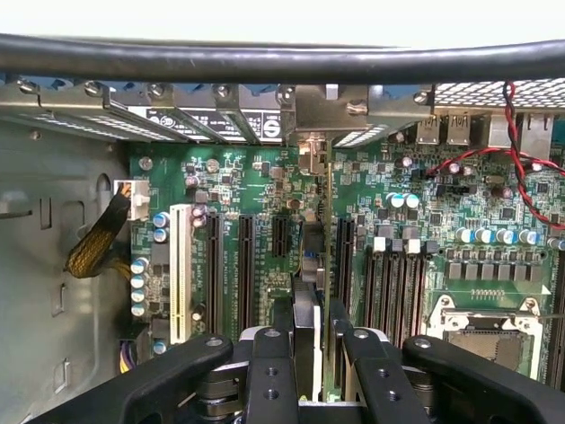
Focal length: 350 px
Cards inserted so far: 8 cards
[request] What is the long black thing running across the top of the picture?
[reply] It is a thick black cable or tube.
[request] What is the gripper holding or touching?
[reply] A thin upright circuit board
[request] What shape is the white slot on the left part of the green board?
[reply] It is a long, narrow rectangle.
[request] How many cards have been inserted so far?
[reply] So far, 8 cards have been inserted.
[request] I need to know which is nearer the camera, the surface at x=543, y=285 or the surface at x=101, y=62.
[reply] The surface at x=101, y=62
